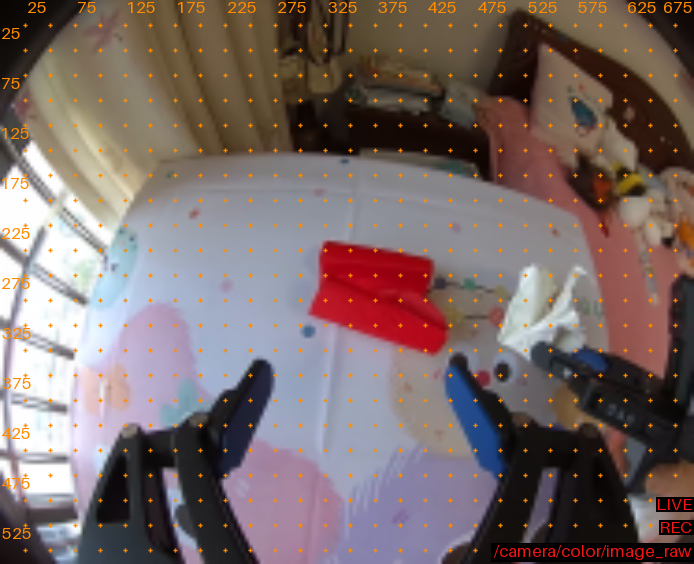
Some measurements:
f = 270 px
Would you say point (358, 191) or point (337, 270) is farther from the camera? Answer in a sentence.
Point (358, 191) sits farther back.
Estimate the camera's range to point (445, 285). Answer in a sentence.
It's 9.6 in away.
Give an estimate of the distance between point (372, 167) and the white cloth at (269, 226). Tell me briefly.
About 5.6 in apart.
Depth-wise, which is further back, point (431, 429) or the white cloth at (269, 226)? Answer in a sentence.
I'd go with the white cloth at (269, 226).
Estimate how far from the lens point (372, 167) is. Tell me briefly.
Roughly 11.8 in.
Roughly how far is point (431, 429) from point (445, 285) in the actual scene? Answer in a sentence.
It's about 5.1 in.
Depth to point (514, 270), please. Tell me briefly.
10.0 in from the camera.
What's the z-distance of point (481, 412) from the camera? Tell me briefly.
About 3.3 in.
